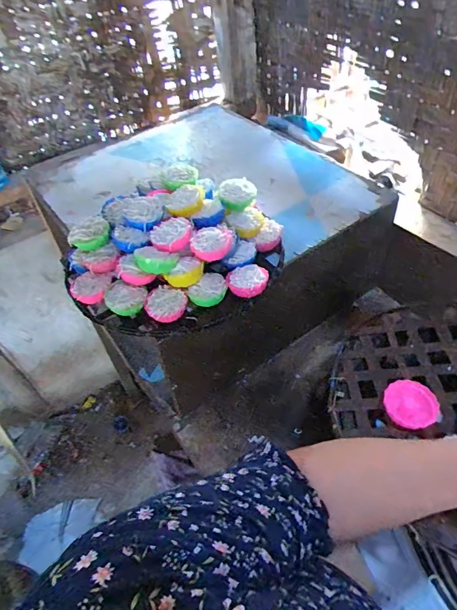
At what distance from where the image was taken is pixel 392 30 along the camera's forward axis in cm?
84.1

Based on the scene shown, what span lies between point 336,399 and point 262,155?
58.3cm

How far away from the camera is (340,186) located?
785mm

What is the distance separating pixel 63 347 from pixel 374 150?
1.144m

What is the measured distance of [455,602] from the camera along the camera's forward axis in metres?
0.539

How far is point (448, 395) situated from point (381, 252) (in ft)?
0.960

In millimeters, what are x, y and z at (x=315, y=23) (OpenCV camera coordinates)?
(208, -677, 979)

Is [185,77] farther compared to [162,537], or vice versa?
[185,77]

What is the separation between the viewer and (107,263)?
607 mm

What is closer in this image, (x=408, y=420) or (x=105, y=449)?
(x=408, y=420)

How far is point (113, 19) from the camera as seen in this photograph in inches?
40.63

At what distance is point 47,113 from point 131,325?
2.595 feet

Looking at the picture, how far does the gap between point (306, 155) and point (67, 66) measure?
0.665 metres

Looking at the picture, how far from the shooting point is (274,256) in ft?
2.159

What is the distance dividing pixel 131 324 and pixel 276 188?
41.5cm

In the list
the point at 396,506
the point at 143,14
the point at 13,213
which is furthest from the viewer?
the point at 13,213

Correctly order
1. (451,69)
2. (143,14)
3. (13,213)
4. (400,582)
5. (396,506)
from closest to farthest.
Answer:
(396,506), (400,582), (451,69), (143,14), (13,213)

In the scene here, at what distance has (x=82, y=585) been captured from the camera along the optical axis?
0.186 m

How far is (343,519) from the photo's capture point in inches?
13.69

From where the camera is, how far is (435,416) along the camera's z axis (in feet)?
1.591

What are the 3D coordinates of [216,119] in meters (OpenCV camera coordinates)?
(-0.031, -0.471, 1.031)

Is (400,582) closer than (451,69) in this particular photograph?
Yes

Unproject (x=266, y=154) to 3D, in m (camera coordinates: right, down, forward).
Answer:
(0.084, -0.331, 0.892)
